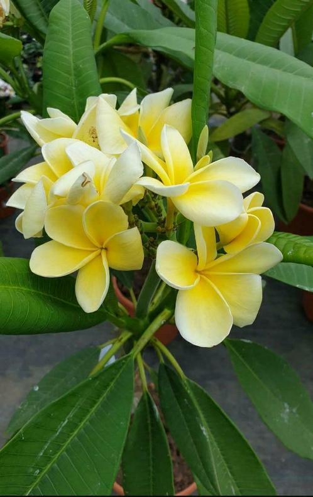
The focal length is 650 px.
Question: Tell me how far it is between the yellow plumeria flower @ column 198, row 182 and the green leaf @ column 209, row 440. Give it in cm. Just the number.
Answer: 27.8

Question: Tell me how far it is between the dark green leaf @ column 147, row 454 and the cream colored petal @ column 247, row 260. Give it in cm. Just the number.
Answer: 28.4

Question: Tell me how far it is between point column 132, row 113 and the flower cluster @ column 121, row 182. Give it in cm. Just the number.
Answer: 7.9

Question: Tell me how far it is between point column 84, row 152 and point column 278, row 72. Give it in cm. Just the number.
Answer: 17.1

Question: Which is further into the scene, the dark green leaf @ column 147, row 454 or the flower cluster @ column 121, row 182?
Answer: dark green leaf

